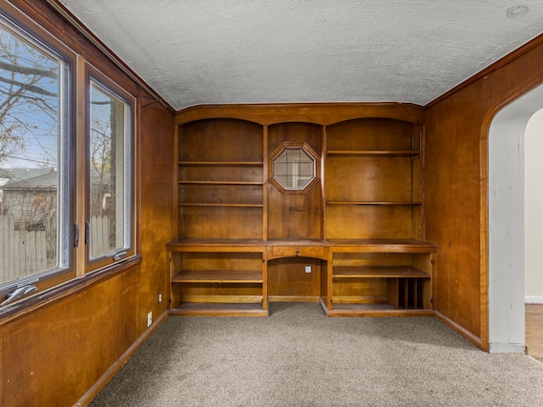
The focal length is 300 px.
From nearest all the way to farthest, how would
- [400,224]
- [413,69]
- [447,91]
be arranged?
[413,69] → [447,91] → [400,224]

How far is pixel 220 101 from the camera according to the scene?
3.54 meters

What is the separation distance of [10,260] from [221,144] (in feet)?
9.11

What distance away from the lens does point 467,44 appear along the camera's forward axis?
223 centimetres

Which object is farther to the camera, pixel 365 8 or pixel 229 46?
pixel 229 46

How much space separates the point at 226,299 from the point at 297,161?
6.70ft

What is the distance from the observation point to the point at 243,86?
3.05 metres

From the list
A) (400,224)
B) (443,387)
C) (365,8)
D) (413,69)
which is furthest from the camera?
(400,224)

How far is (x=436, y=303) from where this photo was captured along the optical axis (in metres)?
3.53

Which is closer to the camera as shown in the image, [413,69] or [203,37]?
[203,37]

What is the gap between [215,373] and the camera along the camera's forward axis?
2366 millimetres

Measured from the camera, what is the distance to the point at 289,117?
12.0ft

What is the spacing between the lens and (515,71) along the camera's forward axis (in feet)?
7.89

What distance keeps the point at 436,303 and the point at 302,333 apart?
1.66 m

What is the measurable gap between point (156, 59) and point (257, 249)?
2.17 meters

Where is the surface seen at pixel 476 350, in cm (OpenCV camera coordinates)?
(185, 133, 275)

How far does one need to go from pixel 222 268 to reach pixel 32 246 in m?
2.47

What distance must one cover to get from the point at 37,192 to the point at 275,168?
2.73m

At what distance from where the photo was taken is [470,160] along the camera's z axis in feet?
9.57

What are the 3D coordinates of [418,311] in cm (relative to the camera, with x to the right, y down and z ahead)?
(171, 126, 354)

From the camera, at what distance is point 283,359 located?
8.43 ft

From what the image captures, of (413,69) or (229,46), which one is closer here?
(229,46)

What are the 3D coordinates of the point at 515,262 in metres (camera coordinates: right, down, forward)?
(2.18, 0.53, 2.72)
